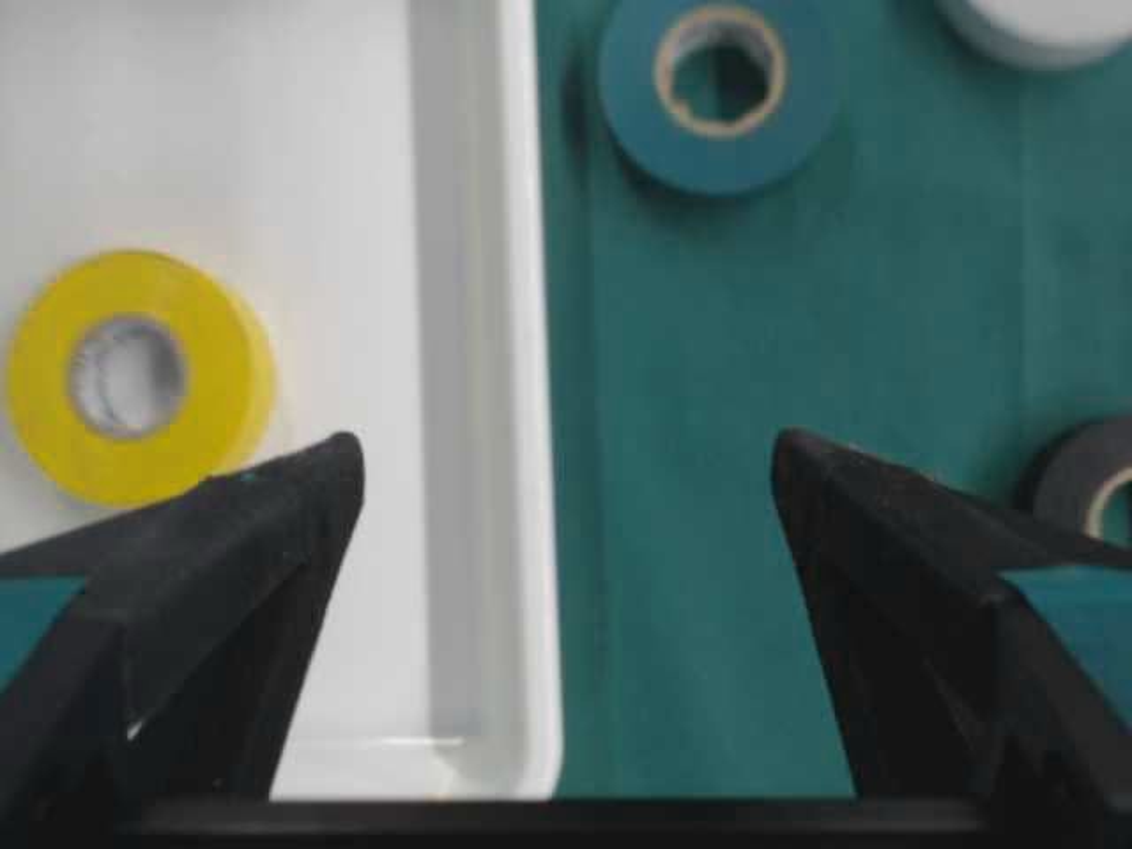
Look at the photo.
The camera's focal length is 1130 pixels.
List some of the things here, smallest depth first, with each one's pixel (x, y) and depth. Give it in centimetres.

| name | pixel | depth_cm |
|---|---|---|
| black tape roll | [1070, 485] | 31.4 |
| yellow tape roll | [214, 359] | 32.4 |
| blue tape roll | [642, 43] | 33.0 |
| white plastic tray | [365, 174] | 34.8 |

